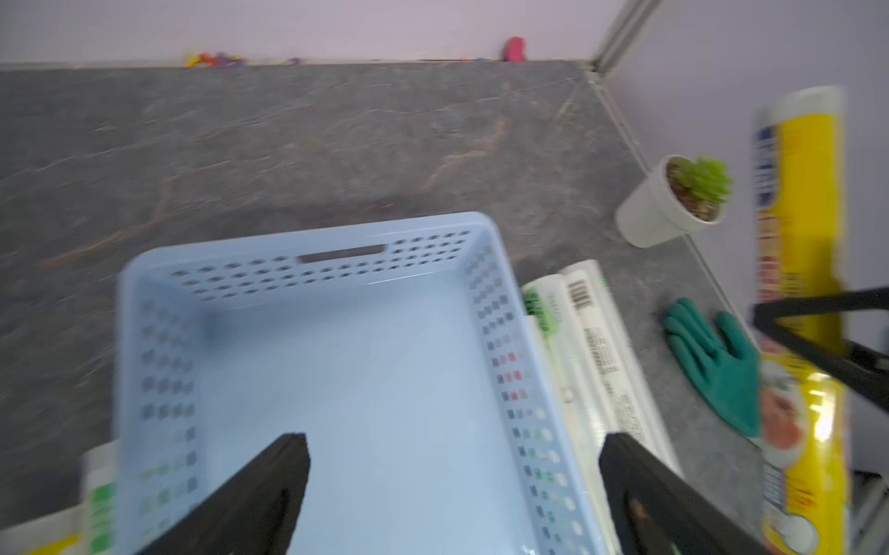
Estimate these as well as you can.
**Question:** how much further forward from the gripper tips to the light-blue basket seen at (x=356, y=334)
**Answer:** 6.8 inches

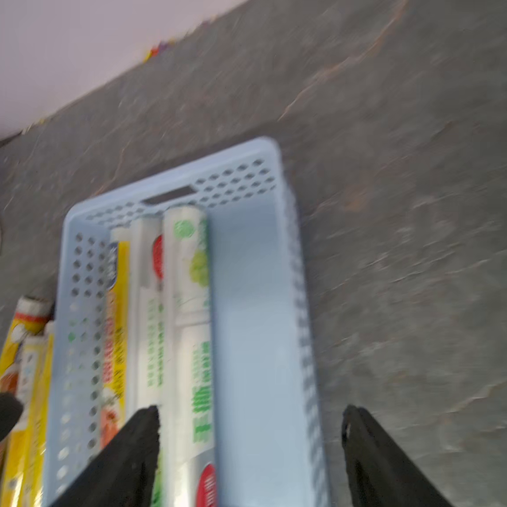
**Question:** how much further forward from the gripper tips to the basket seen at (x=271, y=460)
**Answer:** 4.1 inches

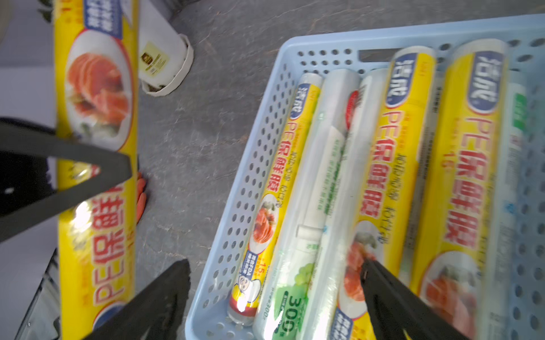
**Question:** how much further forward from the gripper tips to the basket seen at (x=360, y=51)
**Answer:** 7.9 inches

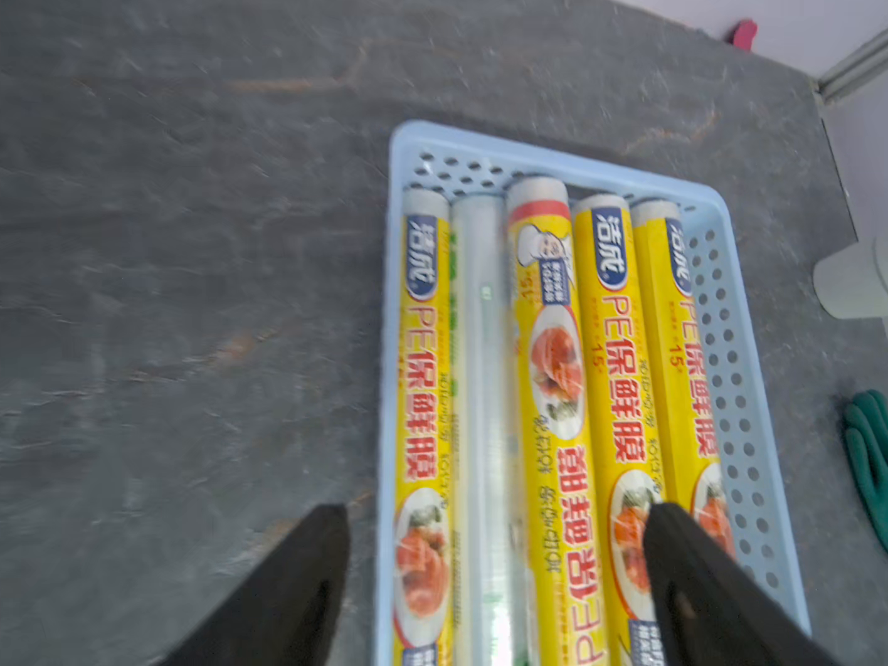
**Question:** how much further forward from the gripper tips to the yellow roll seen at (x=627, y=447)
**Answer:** 4.4 inches

